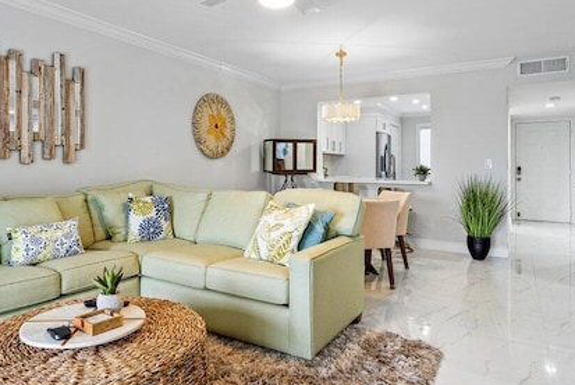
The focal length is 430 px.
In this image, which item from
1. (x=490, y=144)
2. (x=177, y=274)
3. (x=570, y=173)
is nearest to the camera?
(x=177, y=274)

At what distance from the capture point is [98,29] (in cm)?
380

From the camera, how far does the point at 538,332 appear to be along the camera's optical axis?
309 centimetres

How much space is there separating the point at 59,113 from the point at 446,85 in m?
4.57

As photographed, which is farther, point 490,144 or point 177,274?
point 490,144

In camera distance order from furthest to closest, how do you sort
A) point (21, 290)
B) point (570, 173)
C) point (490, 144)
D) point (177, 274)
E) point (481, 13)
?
point (570, 173) > point (490, 144) > point (481, 13) > point (177, 274) > point (21, 290)

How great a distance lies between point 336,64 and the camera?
5453mm

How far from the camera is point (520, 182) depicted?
897 centimetres

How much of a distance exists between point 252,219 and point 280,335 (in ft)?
3.43

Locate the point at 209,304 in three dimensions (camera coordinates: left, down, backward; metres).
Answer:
(0.51, 0.72, -2.81)

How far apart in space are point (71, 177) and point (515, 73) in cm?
505

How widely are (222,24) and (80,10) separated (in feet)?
4.06

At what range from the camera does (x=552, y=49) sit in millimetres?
4815

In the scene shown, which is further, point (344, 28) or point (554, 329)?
point (344, 28)

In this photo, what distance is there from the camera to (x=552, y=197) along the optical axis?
8.73 metres

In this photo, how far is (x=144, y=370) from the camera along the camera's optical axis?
1542 millimetres

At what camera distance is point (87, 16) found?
11.9 feet

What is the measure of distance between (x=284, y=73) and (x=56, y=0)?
326cm

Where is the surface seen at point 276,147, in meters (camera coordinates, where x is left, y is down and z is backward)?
(0.17, -0.67, -6.22)

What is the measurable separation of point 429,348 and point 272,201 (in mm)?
1425

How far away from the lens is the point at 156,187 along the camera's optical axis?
405 centimetres

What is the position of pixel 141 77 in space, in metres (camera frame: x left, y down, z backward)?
(1.53, -1.20, -4.32)

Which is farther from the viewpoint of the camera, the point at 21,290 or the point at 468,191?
the point at 468,191
